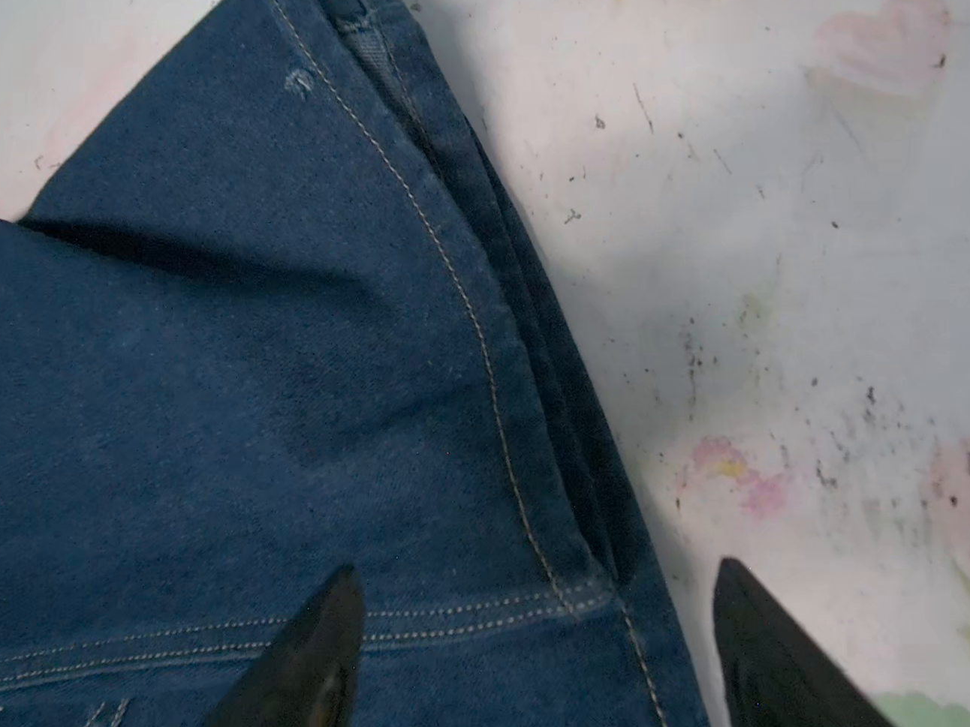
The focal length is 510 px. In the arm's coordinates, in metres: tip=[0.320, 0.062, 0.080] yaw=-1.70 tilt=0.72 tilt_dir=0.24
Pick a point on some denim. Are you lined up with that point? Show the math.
Denim: pixel (199, 388)
Spot straight below the gripper: (567, 537)
Offset right in the picture ≈ -0.114 m
Offset up in the picture ≈ 0.037 m
Picture right, in the arm's axes = (cos(yaw), sin(yaw)) = (cos(-1.70), sin(-1.70)) = (-0.129, -0.992)
Picture up, in the arm's axes = (-sin(yaw), cos(yaw)) = (0.992, -0.129)
Move = offset right × picture right + offset up × picture up = -0.114 × (-0.129, -0.992) + 0.037 × (0.992, -0.129) = (0.051, 0.108) m
Target = tip + move = (0.320, 0.062) + (0.051, 0.108) = (0.371, 0.170) m
Distance to move = √(0.051² + 0.108²) = 0.119 m
Lined up (within 0.02 m)? 0.119 ≥ 0.02, so no
